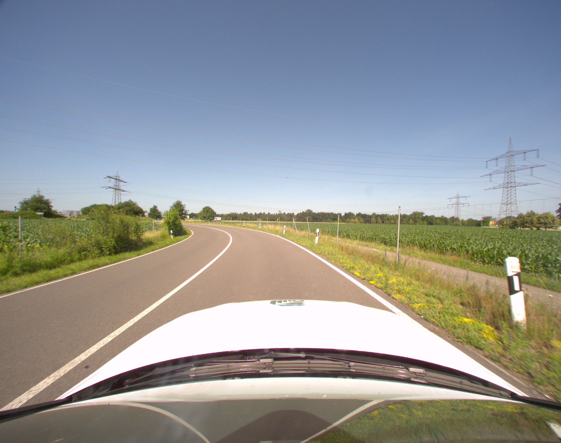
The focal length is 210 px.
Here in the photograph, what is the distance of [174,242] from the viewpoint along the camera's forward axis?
1746 centimetres

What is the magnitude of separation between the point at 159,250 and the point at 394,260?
1301 cm

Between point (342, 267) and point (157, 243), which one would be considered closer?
point (342, 267)

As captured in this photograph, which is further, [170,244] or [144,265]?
[170,244]

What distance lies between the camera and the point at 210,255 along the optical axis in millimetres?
10077

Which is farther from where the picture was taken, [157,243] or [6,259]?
[157,243]

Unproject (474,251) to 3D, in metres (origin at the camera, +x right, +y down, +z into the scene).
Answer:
(9.70, 1.56, 10.72)

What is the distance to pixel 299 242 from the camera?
1364 cm

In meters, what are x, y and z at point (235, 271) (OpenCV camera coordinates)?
(-1.57, 1.60, 6.70)

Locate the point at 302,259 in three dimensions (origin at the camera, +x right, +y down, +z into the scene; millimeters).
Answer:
(694, 1518, 8160)

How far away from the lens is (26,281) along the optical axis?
604cm

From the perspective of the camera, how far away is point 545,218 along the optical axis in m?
70.2

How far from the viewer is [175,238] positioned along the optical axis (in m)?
21.1

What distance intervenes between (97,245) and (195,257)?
5.20 m

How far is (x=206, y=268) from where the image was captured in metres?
7.24

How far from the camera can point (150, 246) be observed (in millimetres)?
15021

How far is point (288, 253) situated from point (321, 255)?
5.60 ft

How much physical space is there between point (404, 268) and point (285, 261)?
386 centimetres

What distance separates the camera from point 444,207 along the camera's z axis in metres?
4.94

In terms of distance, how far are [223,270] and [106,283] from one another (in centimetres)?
306

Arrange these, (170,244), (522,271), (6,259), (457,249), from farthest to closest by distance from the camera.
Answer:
(170,244) > (457,249) > (522,271) > (6,259)

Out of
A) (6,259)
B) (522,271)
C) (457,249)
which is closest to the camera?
(6,259)

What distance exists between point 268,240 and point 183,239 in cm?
951
